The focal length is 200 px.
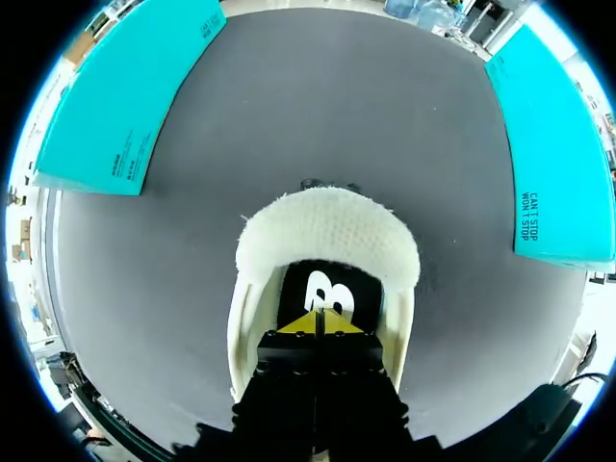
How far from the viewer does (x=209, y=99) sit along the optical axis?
149 mm

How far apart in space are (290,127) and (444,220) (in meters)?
0.151

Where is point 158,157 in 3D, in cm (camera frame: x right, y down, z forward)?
(-17.2, -8.4, 14.9)

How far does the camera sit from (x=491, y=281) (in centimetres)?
15.0

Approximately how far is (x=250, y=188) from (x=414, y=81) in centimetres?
19.7

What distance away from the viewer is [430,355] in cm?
15.1

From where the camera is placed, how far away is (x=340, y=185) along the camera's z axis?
149 millimetres

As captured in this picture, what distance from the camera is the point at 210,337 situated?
0.151 meters

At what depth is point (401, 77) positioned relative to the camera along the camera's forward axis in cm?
14.8

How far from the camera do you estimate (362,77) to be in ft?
0.486

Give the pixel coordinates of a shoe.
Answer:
(327, 231)

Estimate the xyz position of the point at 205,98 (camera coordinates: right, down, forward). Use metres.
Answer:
(-0.121, -0.145, 0.149)

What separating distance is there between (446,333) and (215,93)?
1.089 feet

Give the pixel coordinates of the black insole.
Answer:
(327, 294)

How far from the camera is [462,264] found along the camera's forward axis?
149 millimetres

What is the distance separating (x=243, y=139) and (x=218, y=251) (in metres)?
0.097
